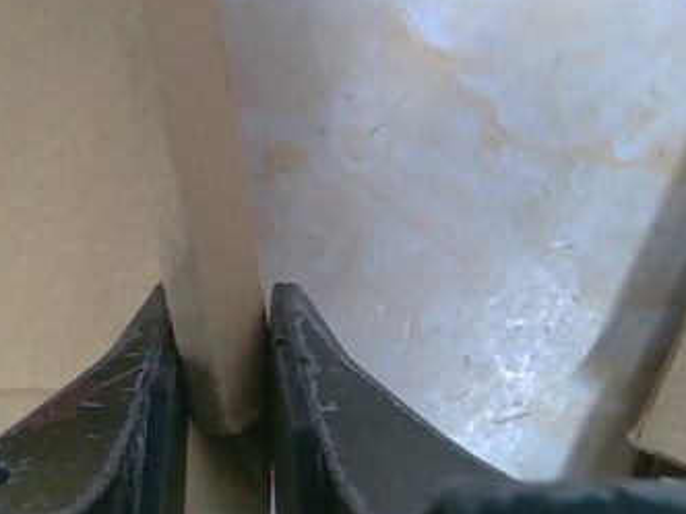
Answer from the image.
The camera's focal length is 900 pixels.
Query: Which has the larger distance to the camera, the point at [509, 360] or the point at [354, 484]? Answer in a sentence.
Result: That would be the point at [509, 360].
Query: Nearer to camera: the point at [178, 176], or the point at [542, 331]? Answer in a sentence.
Result: The point at [178, 176] sits closer.
Query: What's the range from the camera to the point at [372, 316]? Tell me briefly.
Result: Roughly 26.3 cm.
Query: Is the point at [323, 296] less than 60 cm out from the lens? Yes or no?
Result: yes
Query: what is distance between the point at [372, 316] and the point at [323, 296]
Tell me briefly.
Result: About 1.5 cm, straight-line.
Query: How far does the camera sit from the point at [676, 87]? Tell me briefly.
Result: Roughly 25.3 cm from the viewpoint.
Query: How far does the point at [676, 87] sit from the point at [354, 484]? Tell me briefly.
Result: Approximately 21.2 cm.
